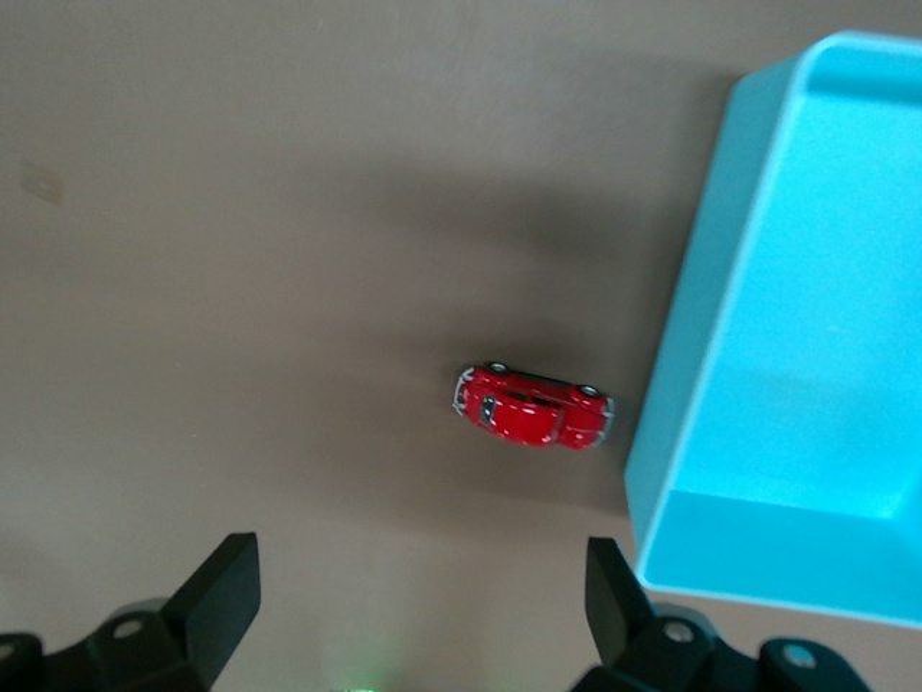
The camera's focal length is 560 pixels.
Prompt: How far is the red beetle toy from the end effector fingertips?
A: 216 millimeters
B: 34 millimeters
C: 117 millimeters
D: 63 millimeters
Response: A

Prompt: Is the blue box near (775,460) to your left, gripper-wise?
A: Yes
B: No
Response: B

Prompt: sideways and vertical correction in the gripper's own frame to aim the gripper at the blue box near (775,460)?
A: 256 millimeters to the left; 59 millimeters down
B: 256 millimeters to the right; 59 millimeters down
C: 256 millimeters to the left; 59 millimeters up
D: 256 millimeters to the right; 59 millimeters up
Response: B

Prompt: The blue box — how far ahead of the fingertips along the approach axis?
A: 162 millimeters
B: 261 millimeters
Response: B

